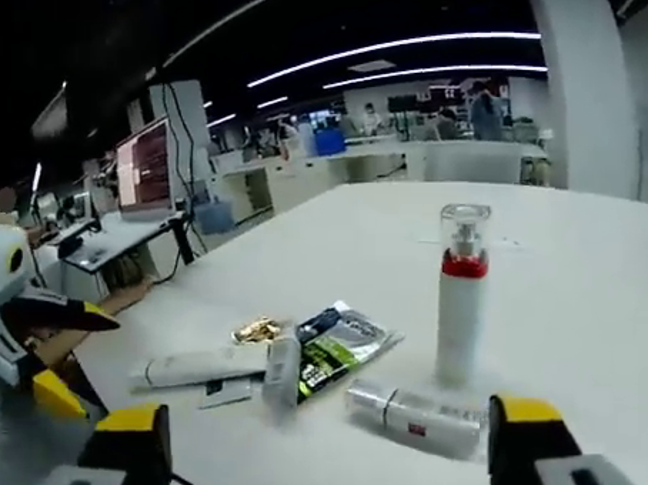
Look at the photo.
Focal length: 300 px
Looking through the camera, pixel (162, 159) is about 61.7 cm away.
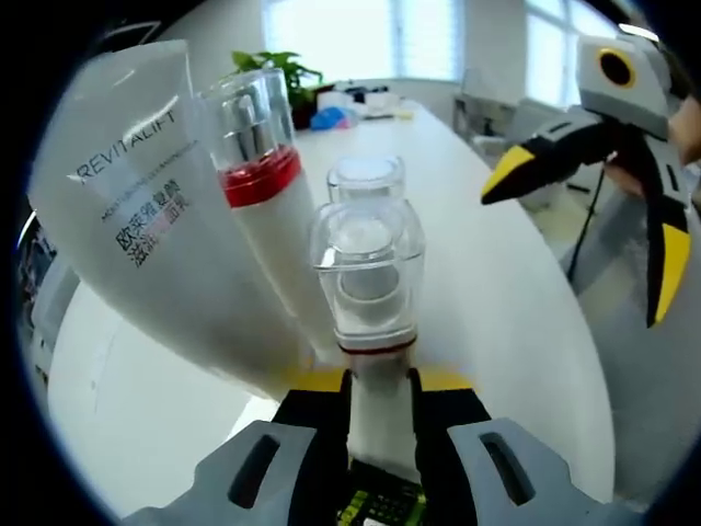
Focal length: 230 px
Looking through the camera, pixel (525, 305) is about 17.1 cm away.
